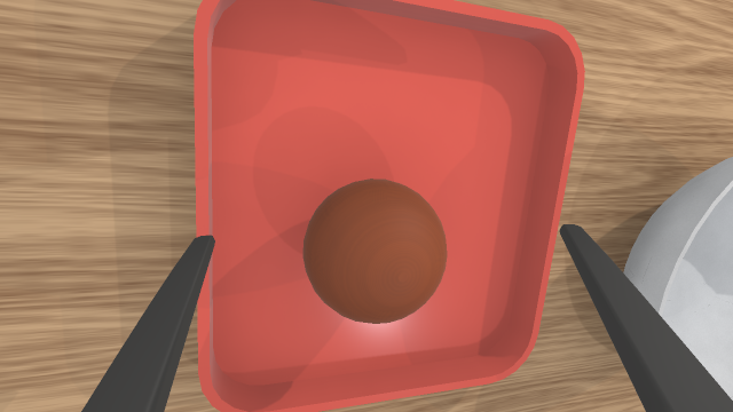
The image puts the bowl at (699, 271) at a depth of 263 mm.
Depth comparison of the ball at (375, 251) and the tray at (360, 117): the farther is the tray.
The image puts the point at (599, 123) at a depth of 213 mm.
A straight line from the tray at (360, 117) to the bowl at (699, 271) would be 266 mm long.
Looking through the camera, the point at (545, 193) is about 195 mm away.
